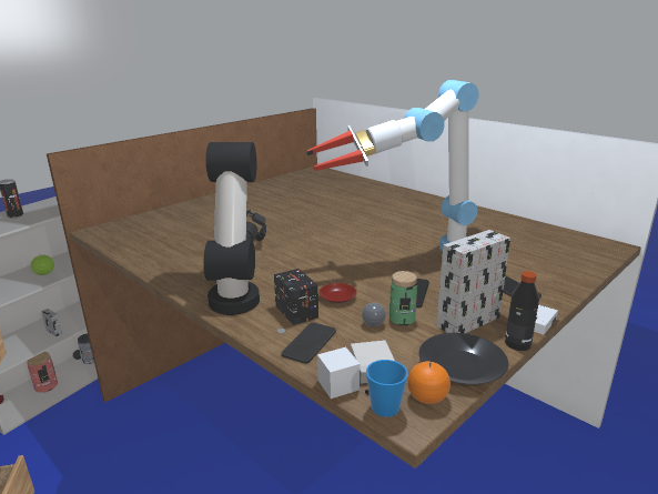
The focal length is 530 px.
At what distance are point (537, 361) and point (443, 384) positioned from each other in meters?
1.243

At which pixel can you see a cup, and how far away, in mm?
(386, 394), 937 mm

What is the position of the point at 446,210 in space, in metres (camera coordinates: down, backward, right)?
(-0.110, -1.591, 0.354)

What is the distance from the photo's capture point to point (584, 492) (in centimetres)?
168.1

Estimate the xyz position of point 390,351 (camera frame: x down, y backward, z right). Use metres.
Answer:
(0.219, -1.108, 0.128)

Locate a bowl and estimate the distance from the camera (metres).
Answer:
(337,292), 1.395 metres

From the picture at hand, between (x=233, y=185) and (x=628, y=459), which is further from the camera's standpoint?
(x=628, y=459)

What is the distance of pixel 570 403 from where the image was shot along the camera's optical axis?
199.1 centimetres

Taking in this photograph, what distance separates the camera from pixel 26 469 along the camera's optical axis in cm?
145.4

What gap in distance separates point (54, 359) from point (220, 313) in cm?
140.0

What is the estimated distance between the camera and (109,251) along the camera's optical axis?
166.4 centimetres

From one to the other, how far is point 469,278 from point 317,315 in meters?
0.372

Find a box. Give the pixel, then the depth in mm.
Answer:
(472, 281), 1164 mm

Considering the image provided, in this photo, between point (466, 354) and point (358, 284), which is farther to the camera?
point (358, 284)

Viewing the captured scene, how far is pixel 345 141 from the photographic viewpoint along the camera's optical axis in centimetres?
135.4

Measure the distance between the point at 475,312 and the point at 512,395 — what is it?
1.078 meters

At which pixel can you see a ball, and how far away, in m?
[373, 314], 1.214 m

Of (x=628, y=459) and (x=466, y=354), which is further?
(x=628, y=459)

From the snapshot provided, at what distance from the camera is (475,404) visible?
1008 millimetres

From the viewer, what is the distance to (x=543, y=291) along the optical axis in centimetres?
139.7

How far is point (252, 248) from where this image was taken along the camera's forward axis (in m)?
1.315
